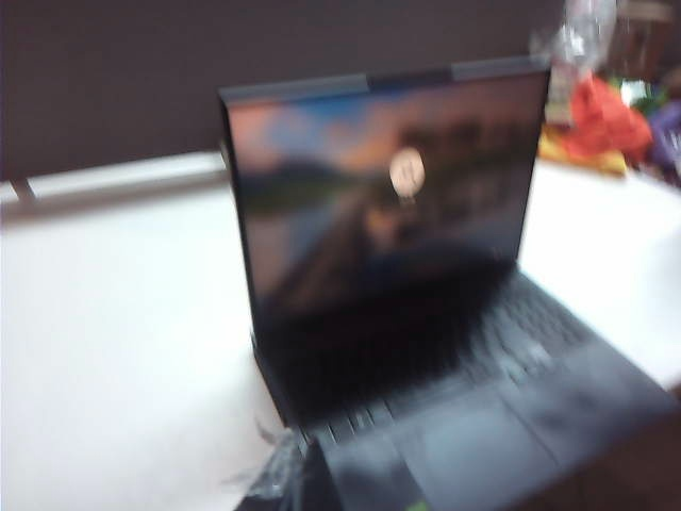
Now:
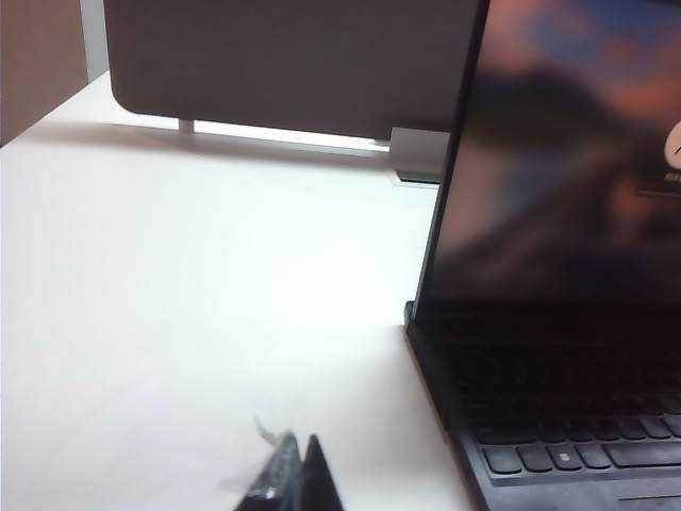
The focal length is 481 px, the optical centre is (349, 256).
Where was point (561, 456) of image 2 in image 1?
[359, 423]
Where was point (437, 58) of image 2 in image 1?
[241, 80]
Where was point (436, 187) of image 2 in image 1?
hidden
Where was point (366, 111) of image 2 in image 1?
[191, 138]
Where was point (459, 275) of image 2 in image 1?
[277, 307]
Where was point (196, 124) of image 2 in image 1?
[32, 186]
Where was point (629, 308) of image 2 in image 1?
[408, 286]
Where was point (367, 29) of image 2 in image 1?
[168, 69]
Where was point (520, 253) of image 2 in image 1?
[317, 278]
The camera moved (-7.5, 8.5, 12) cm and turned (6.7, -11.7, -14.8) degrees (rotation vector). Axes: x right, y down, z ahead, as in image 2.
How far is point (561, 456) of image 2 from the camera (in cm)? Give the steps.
Same point in image 1: (359, 423)
Lens distortion: small
With the camera's turn undone = (359, 423) rotated by (-6.7, 11.7, 14.8) degrees = (407, 502)
Disparity in x = 407 - 561 = -154 px
Pixels from centre = 407 - 349 = 58 px
Depth = (focal length * move right - pixels from centre * move ahead) / disparity = (481 * (-7.5) - 58 * 12) / (-154) = (-3607.5 - 696) / (-154) = -4303.5 / (-154) = 27.9 cm
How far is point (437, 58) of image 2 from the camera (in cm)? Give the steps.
Same point in image 1: (241, 80)
Lens distortion: small
With the camera's turn undone = (241, 80) rotated by (-6.7, 11.7, 14.8) degrees = (381, 135)
Disparity in y = 135 - 58 = 77 px
Pixels from centre = 135 - 256 = -121 px
Depth = (focal length * move down - pixels from centre * move ahead) / disparity = (481 * 8.5 - (-121) * 12) / 77 = (4088.5 - (-1452)) / 77 = 5540.5 / 77 = 72.0 cm
